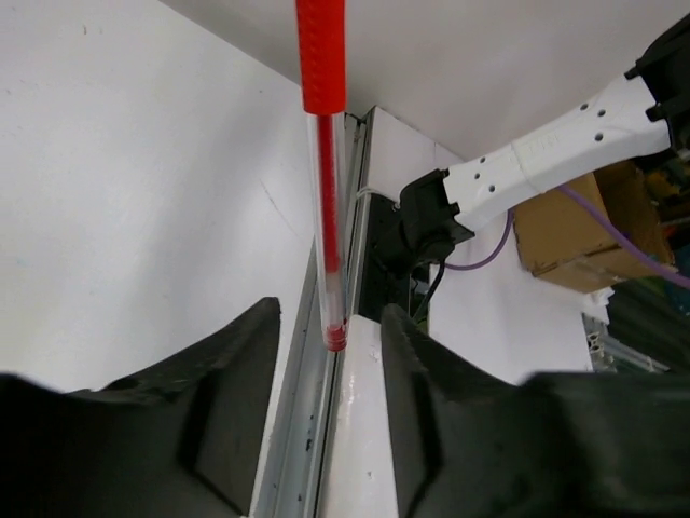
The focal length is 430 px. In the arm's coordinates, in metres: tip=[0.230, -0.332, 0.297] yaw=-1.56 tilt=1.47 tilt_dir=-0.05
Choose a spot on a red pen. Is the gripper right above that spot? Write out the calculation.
Red pen: pixel (319, 94)
Where the gripper would land: (168, 436)
Error right in the picture ≈ -0.040 m (measured in the arm's xy plane; from this camera angle, the point appears right of the landing spot)
Error up in the picture ≈ 0.009 m
Picture right, in the arm's axes = (cos(yaw), sin(yaw)) = (cos(-1.56), sin(-1.56)) = (0.011, -1.000)
Picture up, in the arm's axes = (-sin(yaw), cos(yaw)) = (1.000, 0.011)
Move = error right * picture right + error up * picture up = -0.040 * (0.011, -1.000) + 0.009 * (1.000, 0.011) = (0.009, 0.040) m
New position = tip + move = (0.230, -0.332) + (0.009, 0.040) = (0.239, -0.292) m
Distance to move = sqrt(0.009^2 + 0.040^2) = 0.041 m
Lined up (within 0.02 m)? 0.041 >= 0.02, so no
